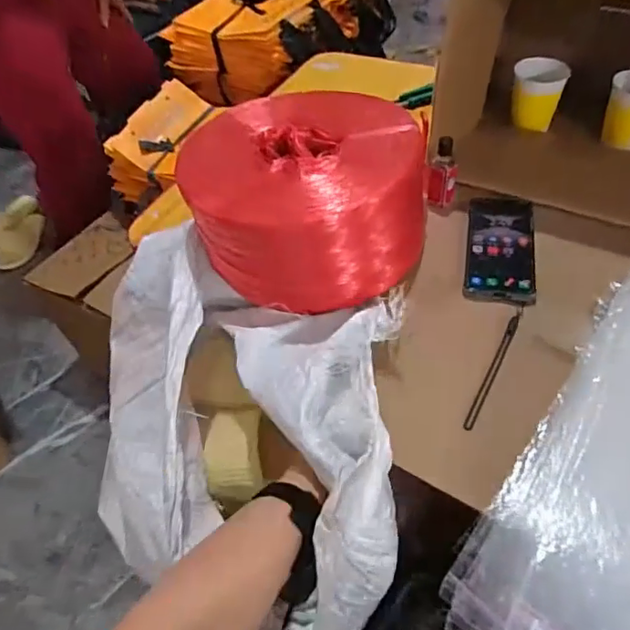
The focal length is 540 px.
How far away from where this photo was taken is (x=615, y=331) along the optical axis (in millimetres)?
496

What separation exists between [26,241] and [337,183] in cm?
153.8

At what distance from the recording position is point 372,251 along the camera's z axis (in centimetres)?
58.0

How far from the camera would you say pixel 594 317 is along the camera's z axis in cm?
51.6

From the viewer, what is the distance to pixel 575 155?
0.77m

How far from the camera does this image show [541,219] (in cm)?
79.0

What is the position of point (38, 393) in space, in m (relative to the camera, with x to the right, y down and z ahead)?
(-0.741, 0.212, 1.474)

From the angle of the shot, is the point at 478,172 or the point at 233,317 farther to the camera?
the point at 478,172

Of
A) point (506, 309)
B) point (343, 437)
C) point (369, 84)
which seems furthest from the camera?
point (369, 84)

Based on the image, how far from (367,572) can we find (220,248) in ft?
1.15

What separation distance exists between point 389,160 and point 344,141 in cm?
6.2

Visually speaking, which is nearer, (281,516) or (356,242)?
(281,516)

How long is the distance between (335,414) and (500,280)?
24.0cm

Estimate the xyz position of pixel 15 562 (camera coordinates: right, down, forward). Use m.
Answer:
(-0.635, 0.525, 1.155)

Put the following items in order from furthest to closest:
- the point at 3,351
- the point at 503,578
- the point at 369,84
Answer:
the point at 3,351, the point at 369,84, the point at 503,578

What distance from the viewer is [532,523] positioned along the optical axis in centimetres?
39.9

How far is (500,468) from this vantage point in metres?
0.45

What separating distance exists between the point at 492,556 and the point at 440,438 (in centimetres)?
11.3

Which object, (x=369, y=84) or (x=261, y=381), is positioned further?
(x=369, y=84)

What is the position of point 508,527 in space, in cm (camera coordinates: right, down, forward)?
(14.9, 16.3, 40.3)

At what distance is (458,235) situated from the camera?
0.64m

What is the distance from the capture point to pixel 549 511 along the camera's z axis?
0.40 meters

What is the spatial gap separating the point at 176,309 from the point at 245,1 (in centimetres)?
93.9
